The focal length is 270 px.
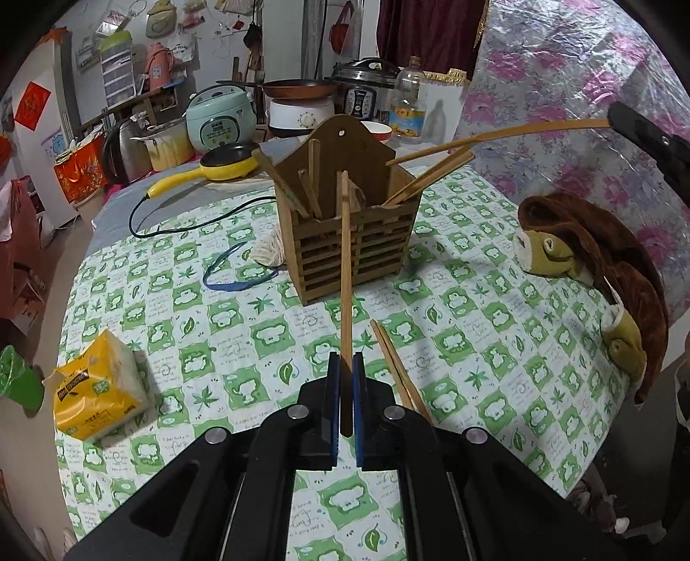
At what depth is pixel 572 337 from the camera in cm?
30.1

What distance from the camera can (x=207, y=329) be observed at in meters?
0.283

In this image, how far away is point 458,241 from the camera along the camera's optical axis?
1.337ft

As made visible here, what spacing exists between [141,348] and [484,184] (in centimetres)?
76.1

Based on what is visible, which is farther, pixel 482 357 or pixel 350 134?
pixel 482 357

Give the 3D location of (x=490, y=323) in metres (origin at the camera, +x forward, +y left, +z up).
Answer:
(0.314, -0.191, -0.039)

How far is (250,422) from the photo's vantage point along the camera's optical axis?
0.226 m

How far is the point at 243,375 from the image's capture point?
257 mm

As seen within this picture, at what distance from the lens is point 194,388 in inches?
9.41

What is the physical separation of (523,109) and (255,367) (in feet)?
2.635

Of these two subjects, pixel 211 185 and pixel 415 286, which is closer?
pixel 415 286

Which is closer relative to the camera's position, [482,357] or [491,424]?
[491,424]

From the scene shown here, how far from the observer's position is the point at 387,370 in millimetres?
273

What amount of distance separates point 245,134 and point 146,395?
72.8 cm

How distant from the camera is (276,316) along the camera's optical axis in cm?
30.4

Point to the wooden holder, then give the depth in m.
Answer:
(382, 214), 0.265 m

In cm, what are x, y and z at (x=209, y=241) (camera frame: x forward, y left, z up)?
(37.5, 21.6, 8.3)

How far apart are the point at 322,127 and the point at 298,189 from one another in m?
0.070
